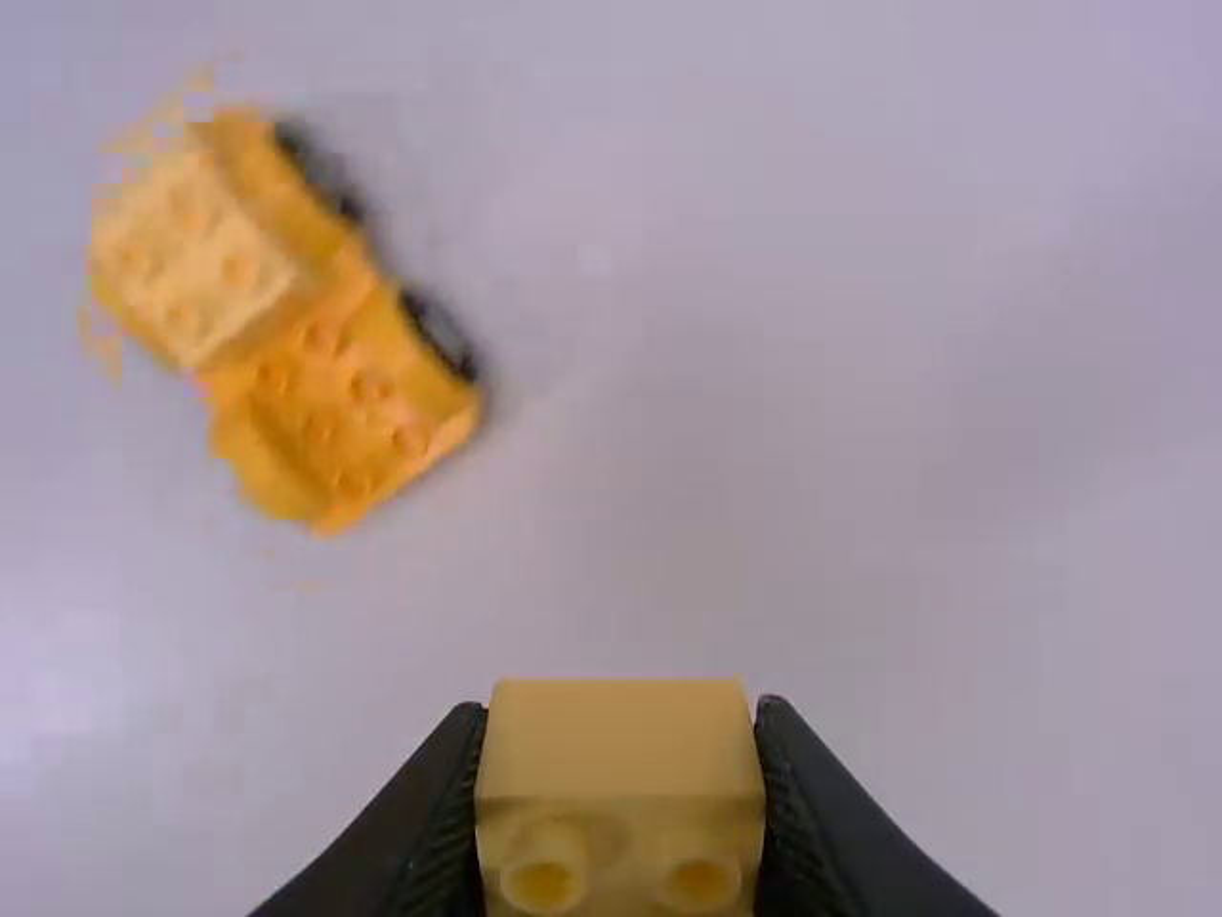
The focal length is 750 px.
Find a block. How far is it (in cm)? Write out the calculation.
Position in the image: (617, 788)
Edge pixels: (476, 798), (762, 798)
Apparent span = 762 − 476 = 286 px
Actual span ≈ 3.0 cm
Depth = focal length × actual span / apparent span = 750 × 3.0 / 286 = 7.9 cm
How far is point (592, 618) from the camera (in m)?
0.210
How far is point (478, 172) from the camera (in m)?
0.193
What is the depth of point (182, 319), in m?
0.162
